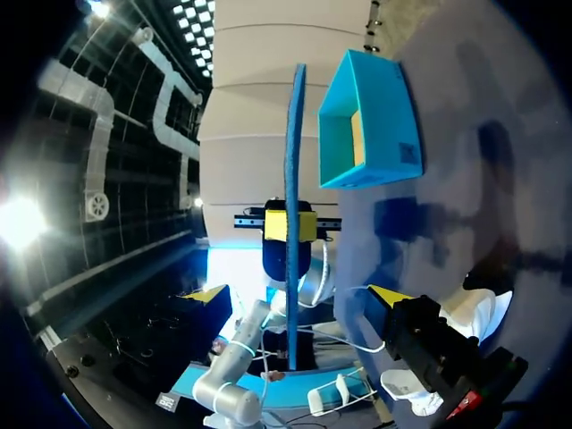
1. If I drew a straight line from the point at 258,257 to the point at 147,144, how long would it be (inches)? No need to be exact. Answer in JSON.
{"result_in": 141}
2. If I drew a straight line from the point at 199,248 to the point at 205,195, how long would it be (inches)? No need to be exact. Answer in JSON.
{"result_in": 155}
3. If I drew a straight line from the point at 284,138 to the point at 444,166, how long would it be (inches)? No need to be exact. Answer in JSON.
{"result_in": 63}
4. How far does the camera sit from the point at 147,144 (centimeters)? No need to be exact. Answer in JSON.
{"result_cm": 279}
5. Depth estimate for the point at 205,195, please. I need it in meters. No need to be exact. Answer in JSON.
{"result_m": 1.79}
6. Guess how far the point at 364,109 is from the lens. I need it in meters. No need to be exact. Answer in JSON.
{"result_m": 0.29}
